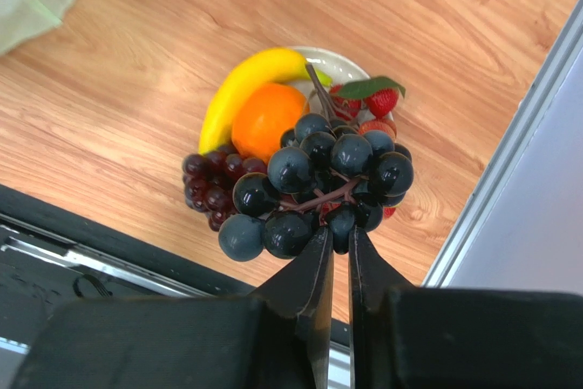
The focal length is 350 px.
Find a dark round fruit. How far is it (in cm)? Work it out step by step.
Pixel: (390, 176)
Opposite edges: (368, 174), (413, 174)
Span in pixels = 413 − 368 = 45 px
Physical span ≈ 1.9 cm
Distance from the camera = focal length × physical span ÷ span in pixels = 350 × 1.9 ÷ 45 = 14.8 cm
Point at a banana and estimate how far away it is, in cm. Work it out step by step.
Pixel: (275, 65)
Opposite edges: (202, 126), (298, 52)
Span in pixels = √((298 − 202)² + (126 − 52)²) = 121 px
Physical span ≈ 11.8 cm
Distance from the camera = focal length × physical span ÷ span in pixels = 350 × 11.8 ÷ 121 = 34.1 cm
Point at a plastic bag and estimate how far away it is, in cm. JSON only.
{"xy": [28, 17], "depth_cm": 33.1}
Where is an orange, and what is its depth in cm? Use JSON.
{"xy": [268, 115], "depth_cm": 30.4}
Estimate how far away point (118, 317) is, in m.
0.033
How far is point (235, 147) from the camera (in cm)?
32.9
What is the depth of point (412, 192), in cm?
42.7
